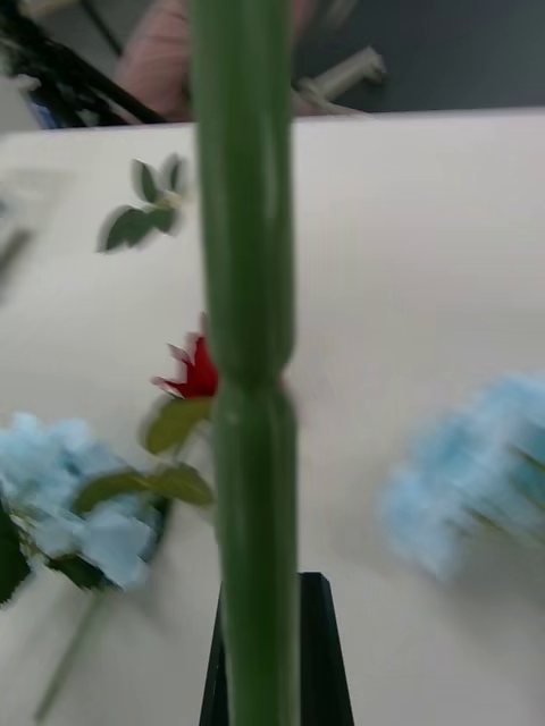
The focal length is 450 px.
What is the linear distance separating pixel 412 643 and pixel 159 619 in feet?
0.557

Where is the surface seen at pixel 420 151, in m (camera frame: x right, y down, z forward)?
(0.136, -0.189, 0.391)

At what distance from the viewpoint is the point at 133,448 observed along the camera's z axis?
38.7 cm

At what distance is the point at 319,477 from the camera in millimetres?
301

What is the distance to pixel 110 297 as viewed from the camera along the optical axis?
50.5cm

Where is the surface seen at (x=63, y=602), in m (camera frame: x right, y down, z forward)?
(-0.161, 0.188, 0.348)

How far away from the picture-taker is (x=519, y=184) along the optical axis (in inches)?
13.07

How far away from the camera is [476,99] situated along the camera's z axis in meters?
1.455

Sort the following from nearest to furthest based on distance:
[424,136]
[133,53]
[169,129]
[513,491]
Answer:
[513,491], [424,136], [169,129], [133,53]

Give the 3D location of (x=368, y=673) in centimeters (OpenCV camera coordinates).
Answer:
(5.5, 16.7, 23.9)

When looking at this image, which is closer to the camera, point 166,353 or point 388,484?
point 388,484

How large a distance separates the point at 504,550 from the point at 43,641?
0.337 m

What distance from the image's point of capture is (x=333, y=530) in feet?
0.923

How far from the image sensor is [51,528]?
0.955 ft

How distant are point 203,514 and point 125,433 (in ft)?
0.390

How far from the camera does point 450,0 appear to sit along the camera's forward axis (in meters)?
1.729

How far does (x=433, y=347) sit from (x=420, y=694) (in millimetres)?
201

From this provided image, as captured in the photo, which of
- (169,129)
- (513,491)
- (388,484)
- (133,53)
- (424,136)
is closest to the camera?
(513,491)

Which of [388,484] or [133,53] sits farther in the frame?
[133,53]

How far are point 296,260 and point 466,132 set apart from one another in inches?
7.06

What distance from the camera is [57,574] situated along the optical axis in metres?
0.363

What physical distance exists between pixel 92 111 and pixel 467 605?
3.737 feet

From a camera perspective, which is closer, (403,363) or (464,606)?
(464,606)
